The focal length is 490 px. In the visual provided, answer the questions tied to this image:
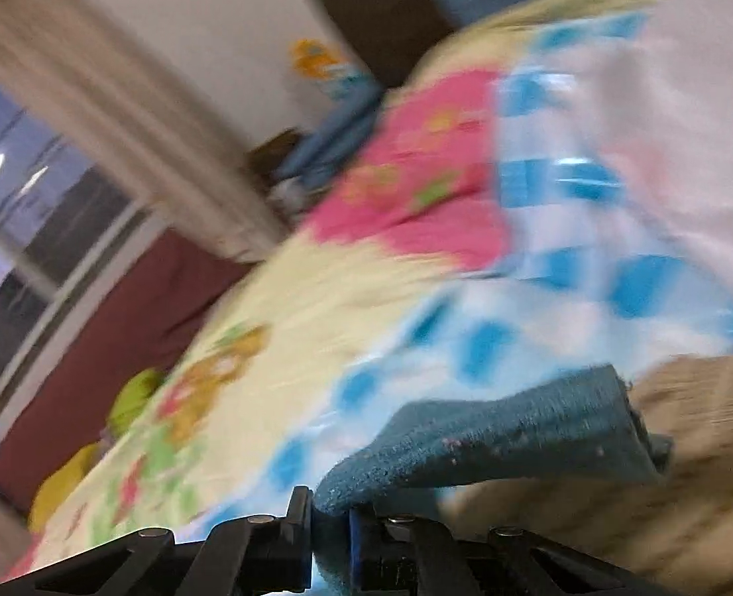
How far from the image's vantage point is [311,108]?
198.5 cm

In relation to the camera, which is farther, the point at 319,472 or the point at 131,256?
the point at 131,256

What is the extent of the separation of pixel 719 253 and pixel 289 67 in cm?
183.4

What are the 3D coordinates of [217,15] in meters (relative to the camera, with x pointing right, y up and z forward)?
(-0.573, 1.185, 1.736)

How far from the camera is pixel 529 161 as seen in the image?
0.497 metres

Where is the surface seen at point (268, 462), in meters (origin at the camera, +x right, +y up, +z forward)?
(-0.109, -0.182, 0.523)

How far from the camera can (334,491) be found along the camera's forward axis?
102 millimetres

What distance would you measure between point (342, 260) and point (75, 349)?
1.630 meters

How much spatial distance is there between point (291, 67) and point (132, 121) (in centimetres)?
67.3

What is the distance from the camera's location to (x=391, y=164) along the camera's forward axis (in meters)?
0.740

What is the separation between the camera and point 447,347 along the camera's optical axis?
43.6cm

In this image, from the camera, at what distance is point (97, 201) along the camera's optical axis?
6.777ft

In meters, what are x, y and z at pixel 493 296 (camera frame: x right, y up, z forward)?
(0.111, 0.003, 0.425)

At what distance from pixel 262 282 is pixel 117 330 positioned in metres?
1.140

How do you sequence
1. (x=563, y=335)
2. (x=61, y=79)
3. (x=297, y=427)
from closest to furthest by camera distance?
1. (x=563, y=335)
2. (x=297, y=427)
3. (x=61, y=79)

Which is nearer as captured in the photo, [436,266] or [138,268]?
[436,266]

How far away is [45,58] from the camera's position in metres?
1.610

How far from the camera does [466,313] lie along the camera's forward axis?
44.5 centimetres

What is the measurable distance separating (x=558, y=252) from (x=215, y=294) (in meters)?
1.729

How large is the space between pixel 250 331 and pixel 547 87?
2.150ft

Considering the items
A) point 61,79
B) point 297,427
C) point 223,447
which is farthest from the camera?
point 61,79

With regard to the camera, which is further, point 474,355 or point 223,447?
point 223,447

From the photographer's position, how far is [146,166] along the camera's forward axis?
1.803 m
